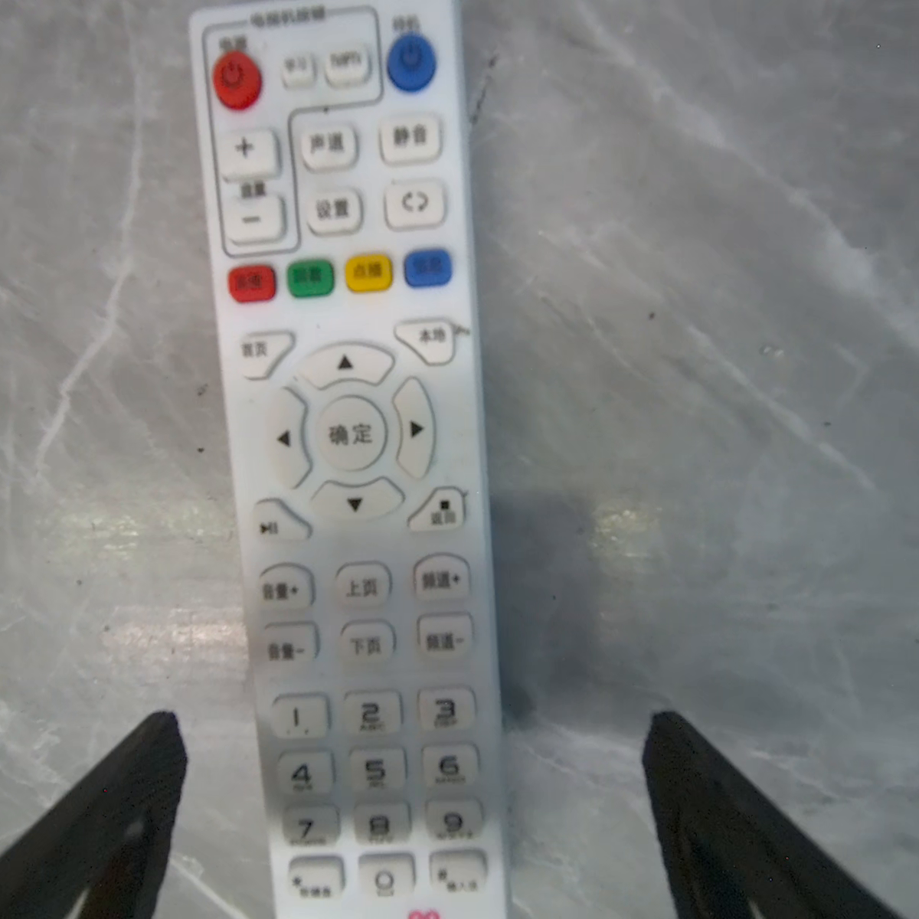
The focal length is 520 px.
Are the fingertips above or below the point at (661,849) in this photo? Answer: above
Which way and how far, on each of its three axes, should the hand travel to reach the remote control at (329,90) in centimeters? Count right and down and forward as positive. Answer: (-1.5, -9.9, 4.7)
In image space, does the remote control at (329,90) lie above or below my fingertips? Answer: above
